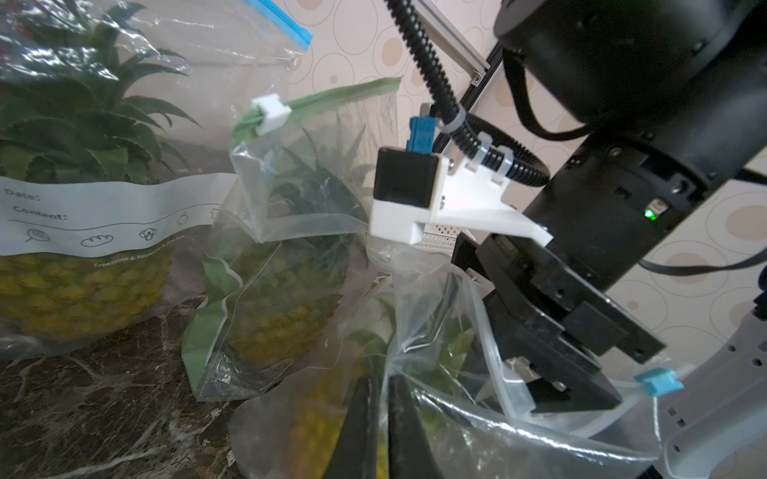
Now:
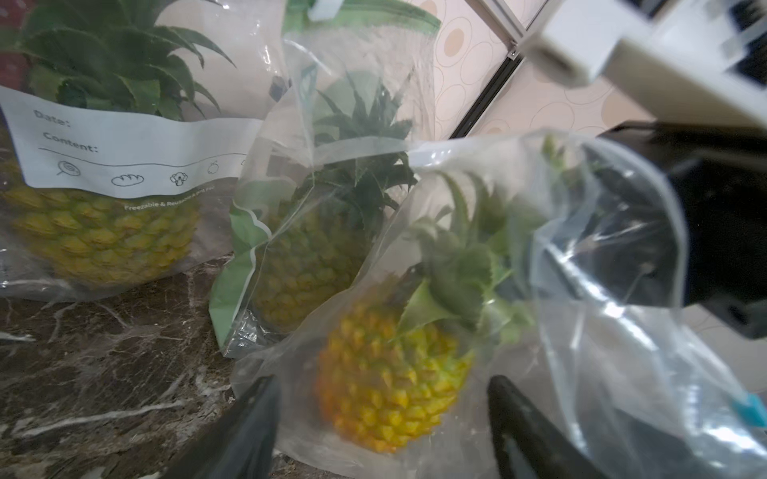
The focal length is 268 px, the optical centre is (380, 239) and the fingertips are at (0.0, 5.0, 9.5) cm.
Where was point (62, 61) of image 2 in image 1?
[33, 140]
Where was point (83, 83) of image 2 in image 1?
[53, 156]
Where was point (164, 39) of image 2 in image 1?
[130, 118]
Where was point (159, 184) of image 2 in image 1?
[129, 241]
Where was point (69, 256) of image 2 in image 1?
[37, 314]
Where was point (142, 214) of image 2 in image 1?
[112, 269]
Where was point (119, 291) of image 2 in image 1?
[89, 341]
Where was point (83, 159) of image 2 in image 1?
[52, 226]
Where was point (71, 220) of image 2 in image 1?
[39, 280]
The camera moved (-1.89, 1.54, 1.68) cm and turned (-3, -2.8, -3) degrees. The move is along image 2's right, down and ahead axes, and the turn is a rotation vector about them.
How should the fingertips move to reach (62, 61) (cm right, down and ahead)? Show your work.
In image 1: (33, 140)
Lens distortion: small, but non-square pixels can throw off triangulation
Depth ~ 12.1 cm
Right of the camera ~ -14.4 cm
Down from the camera ~ -7.5 cm
Offset = (right, down, depth) - fingertips = (-14.4, -7.5, 12.1) - (0.0, 5.0, 9.5) = (-14.4, -12.5, 2.6) cm
Between the fingers? no
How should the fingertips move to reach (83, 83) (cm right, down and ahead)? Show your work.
In image 1: (53, 156)
Lens distortion: small, but non-square pixels can throw off triangulation
Depth ~ 12.9 cm
Right of the camera ~ -14.3 cm
Down from the camera ~ -7.0 cm
Offset = (right, down, depth) - fingertips = (-14.3, -7.0, 12.9) - (0.0, 5.0, 9.5) = (-14.3, -12.0, 3.4) cm
Between the fingers? no
